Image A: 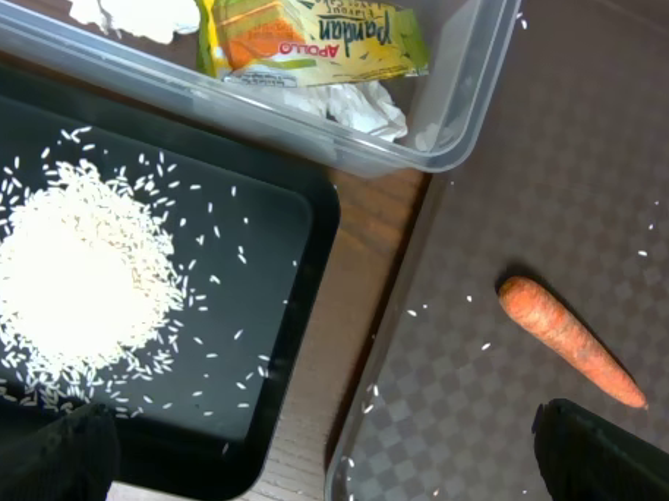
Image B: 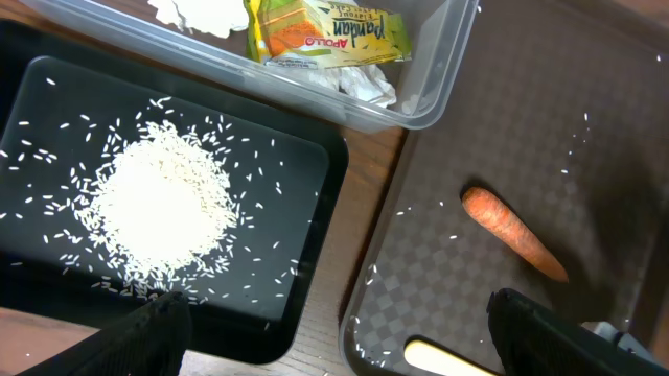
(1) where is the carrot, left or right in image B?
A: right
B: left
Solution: A: right
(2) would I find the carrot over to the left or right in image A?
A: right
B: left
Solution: A: right
